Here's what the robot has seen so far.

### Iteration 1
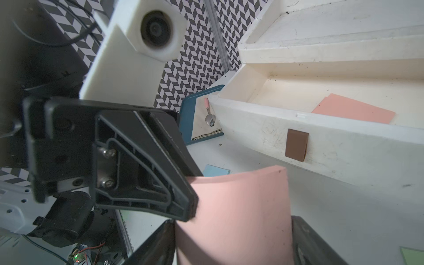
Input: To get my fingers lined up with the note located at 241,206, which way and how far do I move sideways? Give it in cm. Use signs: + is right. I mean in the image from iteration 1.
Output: 0.8

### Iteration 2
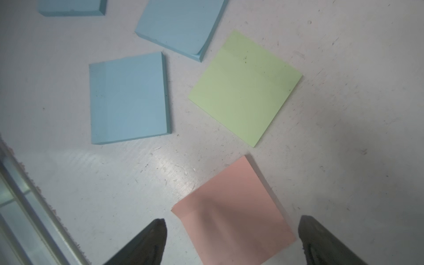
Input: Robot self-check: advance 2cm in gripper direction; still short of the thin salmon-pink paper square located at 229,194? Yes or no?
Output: yes
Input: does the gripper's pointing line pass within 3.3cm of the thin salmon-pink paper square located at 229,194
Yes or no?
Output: yes

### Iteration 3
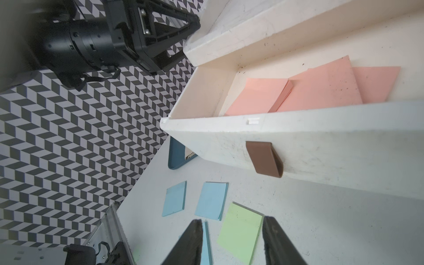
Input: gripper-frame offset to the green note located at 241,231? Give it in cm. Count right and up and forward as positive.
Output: 3.3, -18.4, 11.5
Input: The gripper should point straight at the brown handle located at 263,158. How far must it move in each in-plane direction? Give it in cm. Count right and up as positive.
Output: 3.0, 2.6
